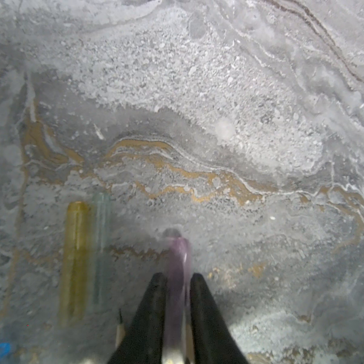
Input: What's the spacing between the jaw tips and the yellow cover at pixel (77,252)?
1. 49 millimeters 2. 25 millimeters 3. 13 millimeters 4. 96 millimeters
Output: 1. 49 millimeters
